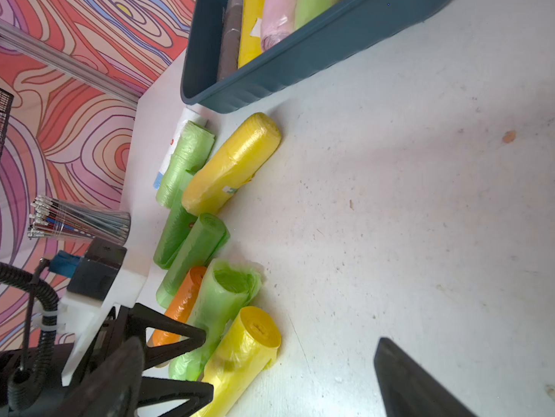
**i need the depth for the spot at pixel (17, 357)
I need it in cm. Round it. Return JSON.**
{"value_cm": 18}

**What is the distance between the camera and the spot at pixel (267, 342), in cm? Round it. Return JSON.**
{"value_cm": 25}

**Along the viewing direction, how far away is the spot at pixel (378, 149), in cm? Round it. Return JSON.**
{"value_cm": 23}

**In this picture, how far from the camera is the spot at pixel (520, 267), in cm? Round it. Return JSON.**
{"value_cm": 16}

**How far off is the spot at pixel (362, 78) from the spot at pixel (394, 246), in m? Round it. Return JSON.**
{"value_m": 0.16}

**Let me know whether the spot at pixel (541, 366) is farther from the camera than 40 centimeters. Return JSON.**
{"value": false}

